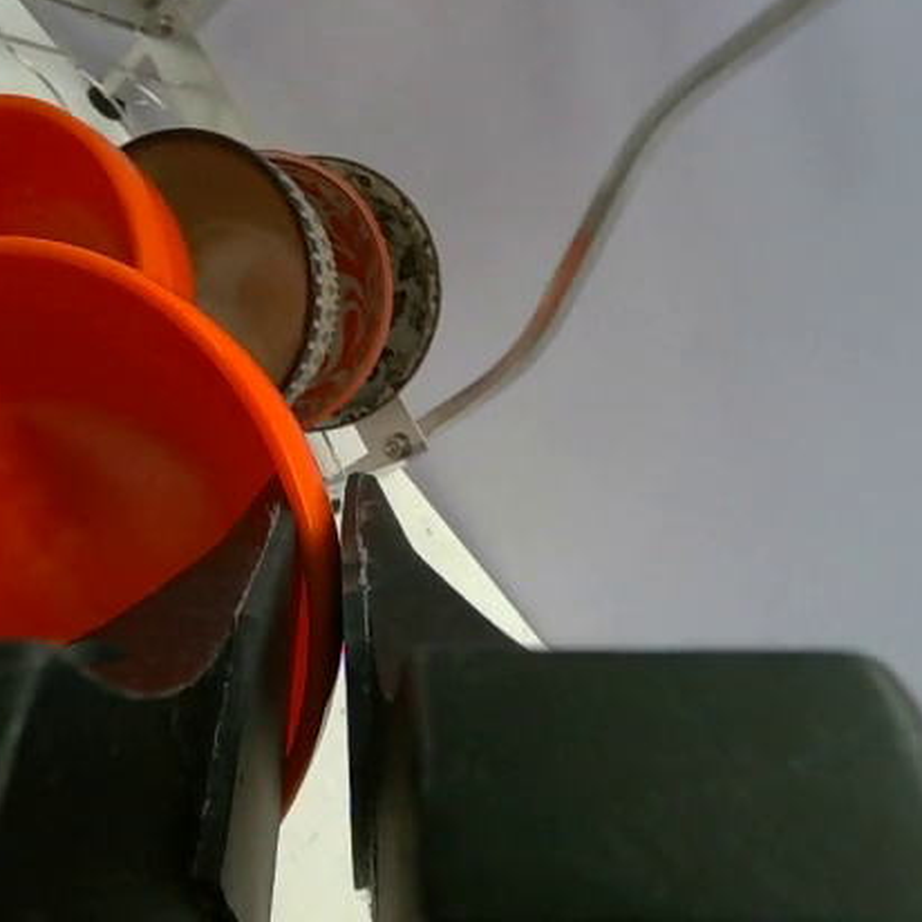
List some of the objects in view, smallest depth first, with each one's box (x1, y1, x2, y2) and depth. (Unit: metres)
1. brown patterned bowl: [123, 128, 338, 403]; 0.301 m
2. brown patterned bowl: [264, 150, 394, 427]; 0.327 m
3. brown patterned bowl: [313, 157, 441, 430]; 0.349 m

